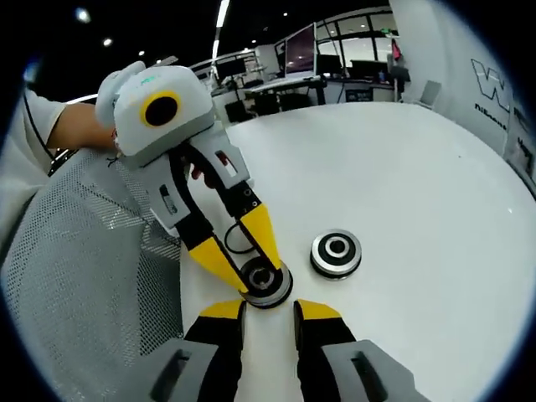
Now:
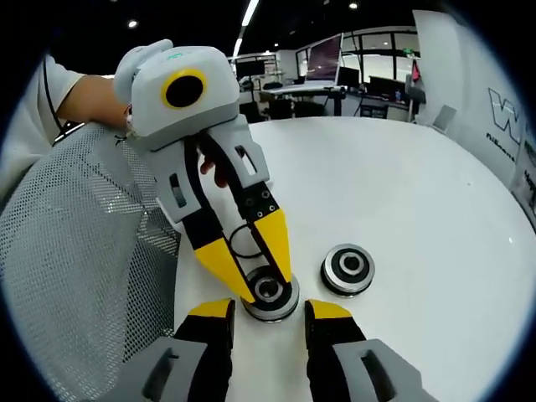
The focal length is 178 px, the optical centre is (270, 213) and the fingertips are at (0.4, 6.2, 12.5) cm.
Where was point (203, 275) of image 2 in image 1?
[202, 274]
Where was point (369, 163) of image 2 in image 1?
[354, 148]
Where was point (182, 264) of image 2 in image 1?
[183, 267]
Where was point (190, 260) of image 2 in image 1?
[189, 261]
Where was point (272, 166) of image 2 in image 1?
[258, 163]
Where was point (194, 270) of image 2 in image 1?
[194, 271]
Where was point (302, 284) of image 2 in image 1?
[293, 270]
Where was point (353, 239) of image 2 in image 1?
[337, 222]
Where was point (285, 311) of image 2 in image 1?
[278, 295]
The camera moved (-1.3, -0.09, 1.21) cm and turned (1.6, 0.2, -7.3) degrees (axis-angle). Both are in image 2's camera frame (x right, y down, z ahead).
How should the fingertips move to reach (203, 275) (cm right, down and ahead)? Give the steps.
Same point in image 1: (202, 274)
Lens distortion: small
Corrected for the turn = (202, 274) rotated by (-1.6, -0.2, 7.3) degrees = (193, 270)
Parallax in x = 193 − 203 = -10 px
Pixels from centre = 193 − 270 = -77 px
Depth = (focal length × move right − pixels from centre × move ahead) / parallax = (178 × (-1.3) − (-77) × 1.21) / (-10) = (-231.4 − (-93.17)) / (-10) = -138.23 / (-10) = 13.8 cm
Right of the camera ≈ -5.7 cm
Down from the camera ≈ 5.3 cm
From the fingertips = (right, down, depth) − fingertips = (-5.7, 5.3, 13.8) − (0.4, 6.2, 12.5) = (-6.1, -0.9, 1.3) cm
Would closing now pinch that exact spot? no
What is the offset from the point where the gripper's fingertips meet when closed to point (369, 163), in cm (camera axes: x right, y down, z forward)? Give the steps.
Same point in image 1: (354, 148)
Lens distortion: too large to triangulate
Depth by eye ≈ 26.6 cm
Right of the camera ≈ 17.2 cm
Down from the camera ≈ -8.7 cm
From the fingertips = (right, down, depth) − fingertips = (17.2, -8.7, 26.6) − (0.4, 6.2, 12.5) = (16.8, -14.9, 14.1) cm
Would closing now pinch that exact spot? no
